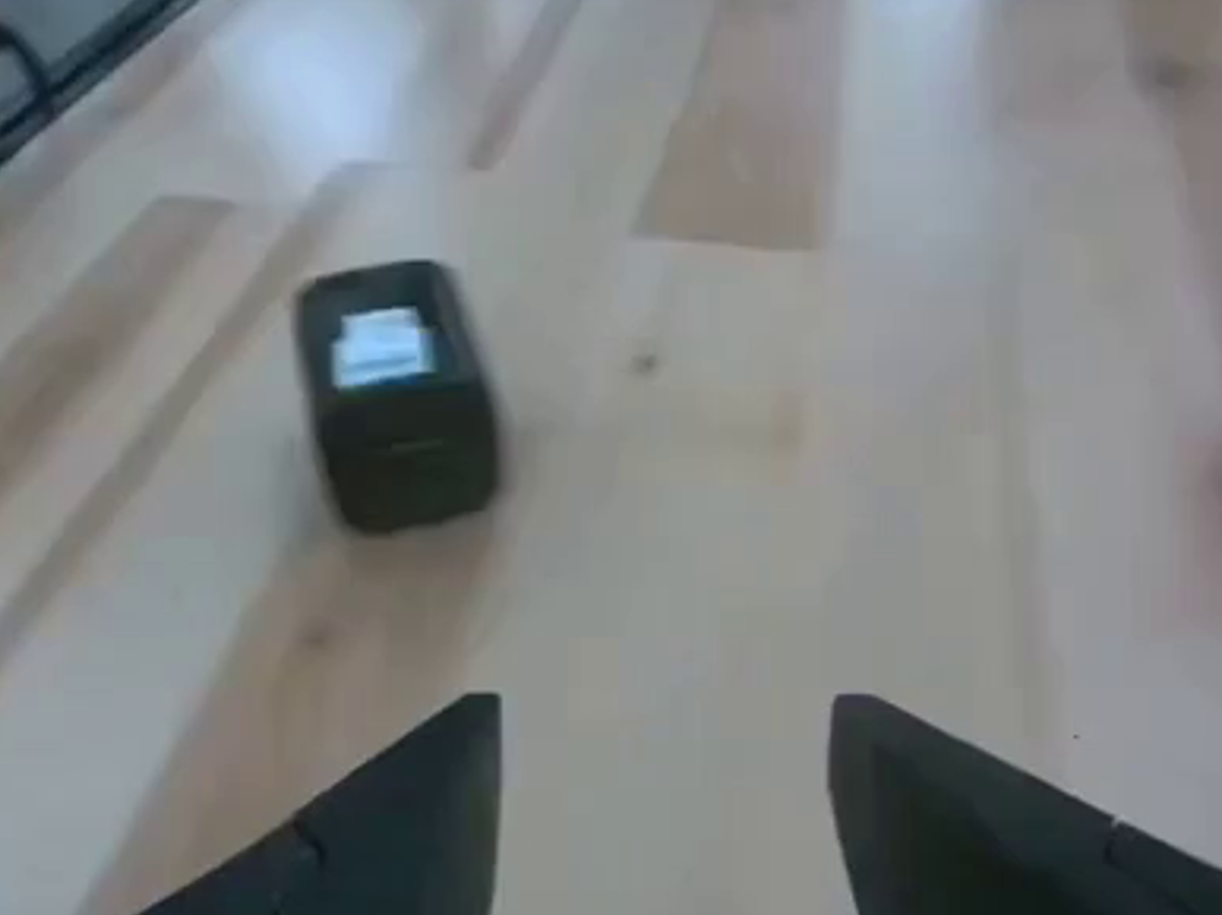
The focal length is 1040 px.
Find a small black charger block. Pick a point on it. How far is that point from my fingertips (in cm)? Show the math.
Where the fingertips would meet: pixel (674, 733), depth ≈ 10.9 cm
Small black charger block: pixel (402, 418), depth ≈ 17.5 cm
Forward = object depth − fingertip depth = 17.5 − 10.9 = 6.6 cm
Right of the fingertips ≈ -4.0 cm
Down from the fingertips ≈ -4.2 cm
Distance = √(forward² + right² + down²) = √(6.6² + (-4.0)² + (-4.2)²) = 8.8 cm
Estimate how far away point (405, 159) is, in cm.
29.0
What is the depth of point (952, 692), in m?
0.166
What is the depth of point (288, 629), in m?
0.179
